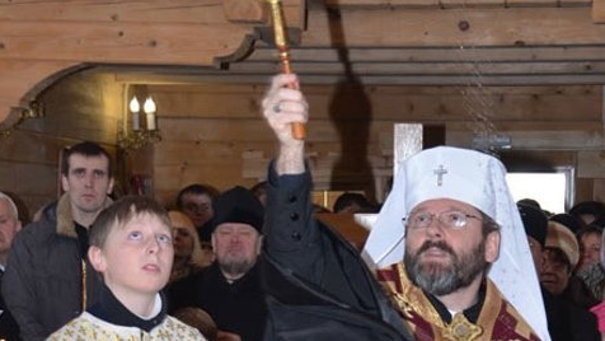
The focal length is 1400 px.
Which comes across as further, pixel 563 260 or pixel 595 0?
pixel 595 0

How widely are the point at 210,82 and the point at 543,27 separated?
425cm

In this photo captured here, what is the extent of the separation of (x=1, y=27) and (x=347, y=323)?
6666mm

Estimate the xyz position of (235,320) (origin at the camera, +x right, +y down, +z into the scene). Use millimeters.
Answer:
(-292, 654, 6136)

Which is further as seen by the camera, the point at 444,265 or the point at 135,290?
the point at 135,290

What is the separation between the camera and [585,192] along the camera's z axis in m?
14.1

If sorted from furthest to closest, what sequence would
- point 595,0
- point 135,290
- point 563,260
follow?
point 595,0, point 563,260, point 135,290

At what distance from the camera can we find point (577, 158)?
1406 centimetres

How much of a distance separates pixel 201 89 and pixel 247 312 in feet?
27.9

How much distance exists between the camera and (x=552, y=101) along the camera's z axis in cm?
1404

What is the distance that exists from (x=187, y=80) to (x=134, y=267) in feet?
29.6

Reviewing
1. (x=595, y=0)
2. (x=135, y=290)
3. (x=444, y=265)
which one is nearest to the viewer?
(x=444, y=265)

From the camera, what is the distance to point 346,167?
14156 mm

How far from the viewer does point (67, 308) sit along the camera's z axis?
6010 millimetres

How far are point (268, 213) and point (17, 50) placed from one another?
643 centimetres

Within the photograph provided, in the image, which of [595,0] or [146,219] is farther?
[595,0]

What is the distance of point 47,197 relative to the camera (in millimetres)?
12404

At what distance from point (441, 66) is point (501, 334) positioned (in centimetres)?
822

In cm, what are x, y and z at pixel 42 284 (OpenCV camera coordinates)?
(-111, 49, 602)

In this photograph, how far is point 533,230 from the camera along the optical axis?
20.1 ft

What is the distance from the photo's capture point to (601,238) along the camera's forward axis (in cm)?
791

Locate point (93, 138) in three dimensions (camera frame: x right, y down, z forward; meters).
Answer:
(-1.99, -0.31, 13.37)

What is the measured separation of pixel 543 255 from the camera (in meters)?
6.61
